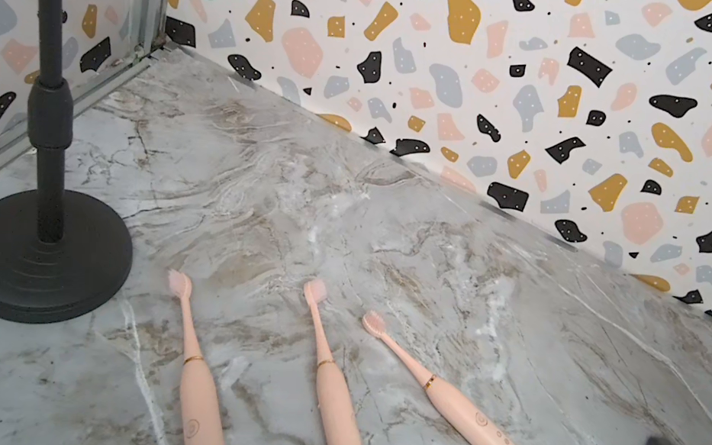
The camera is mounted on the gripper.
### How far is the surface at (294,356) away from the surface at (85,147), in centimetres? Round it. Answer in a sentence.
They're about 27 centimetres apart.

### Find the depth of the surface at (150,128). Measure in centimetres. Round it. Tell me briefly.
Approximately 54 centimetres.

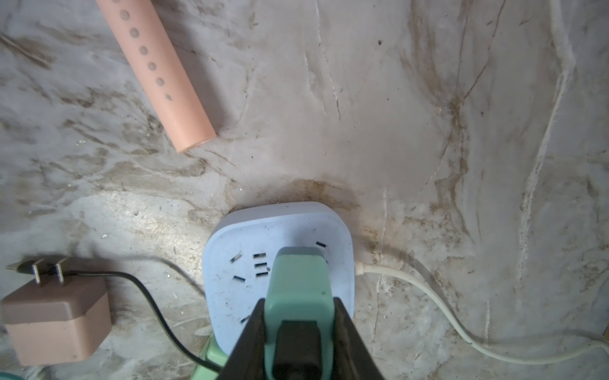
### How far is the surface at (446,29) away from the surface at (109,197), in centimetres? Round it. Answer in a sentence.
They're about 25 centimetres apart.

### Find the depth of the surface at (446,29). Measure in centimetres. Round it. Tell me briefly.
Approximately 15 centimetres.

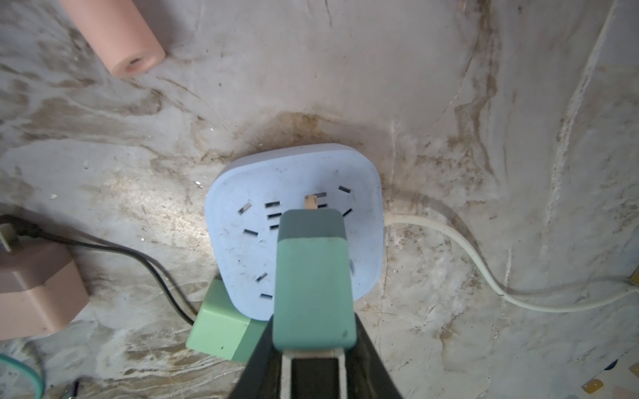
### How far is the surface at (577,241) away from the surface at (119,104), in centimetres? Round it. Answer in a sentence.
They're about 36 centimetres apart.

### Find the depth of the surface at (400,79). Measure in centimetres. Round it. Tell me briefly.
Approximately 13 centimetres.

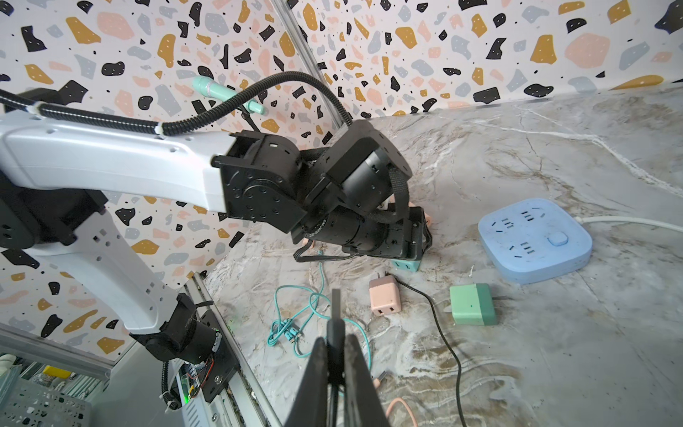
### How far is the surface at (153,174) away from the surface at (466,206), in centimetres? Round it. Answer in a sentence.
They're about 43 centimetres apart.

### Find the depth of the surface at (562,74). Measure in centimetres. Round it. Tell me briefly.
Approximately 47 centimetres.

